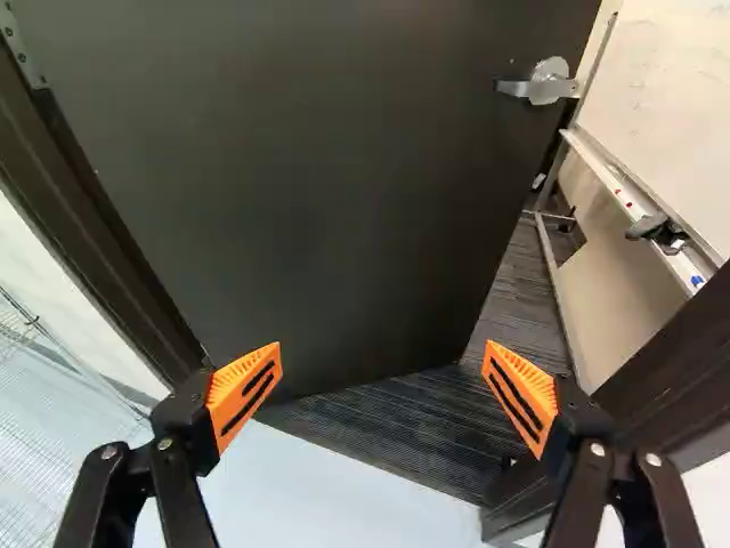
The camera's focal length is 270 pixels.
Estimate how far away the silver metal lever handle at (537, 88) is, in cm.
47.2
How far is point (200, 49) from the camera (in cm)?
37.5
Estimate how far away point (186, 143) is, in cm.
44.6
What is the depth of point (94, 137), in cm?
41.2
